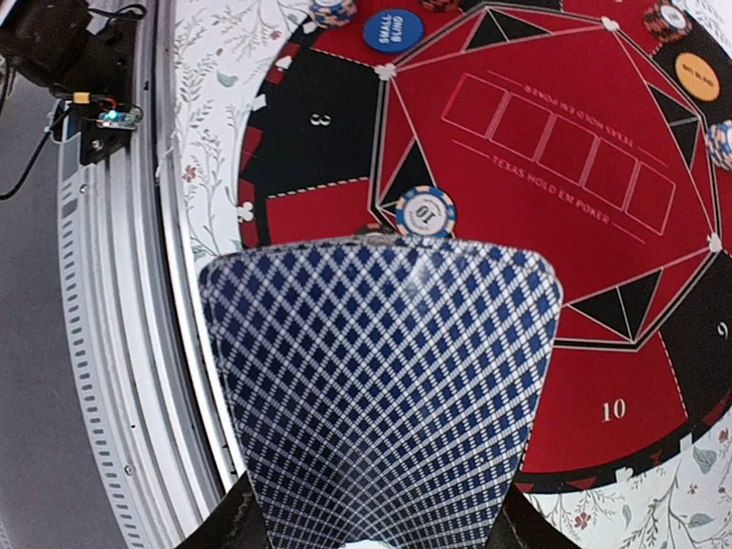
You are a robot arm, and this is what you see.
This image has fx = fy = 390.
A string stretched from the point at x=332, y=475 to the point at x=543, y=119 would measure 271 mm.
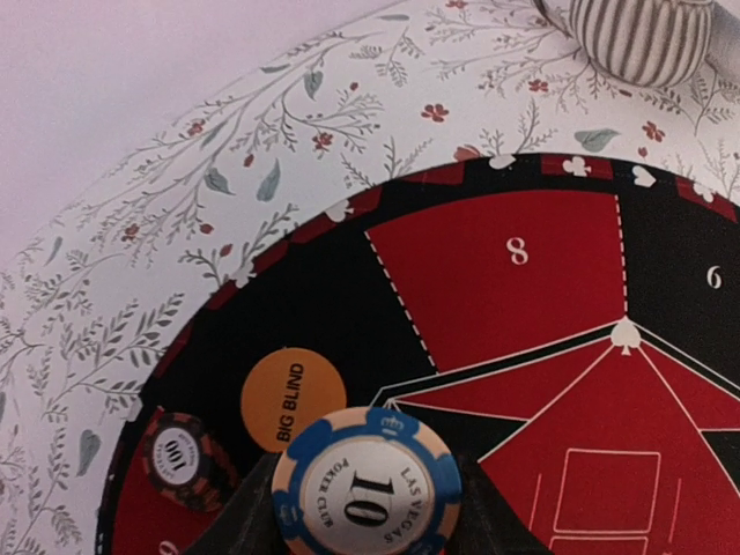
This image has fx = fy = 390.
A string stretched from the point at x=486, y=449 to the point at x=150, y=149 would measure 299 mm.
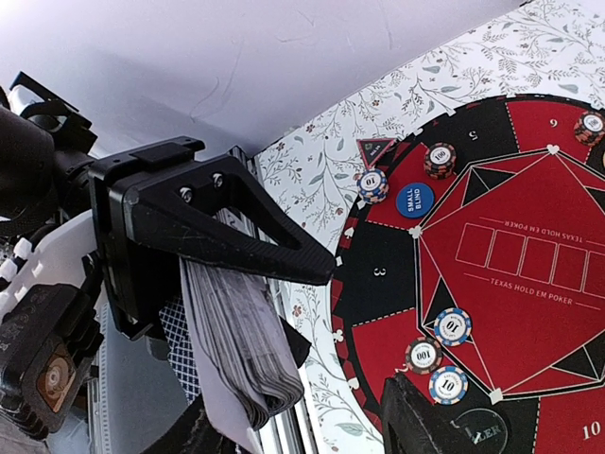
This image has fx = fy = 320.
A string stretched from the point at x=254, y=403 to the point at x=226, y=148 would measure 619 mm.
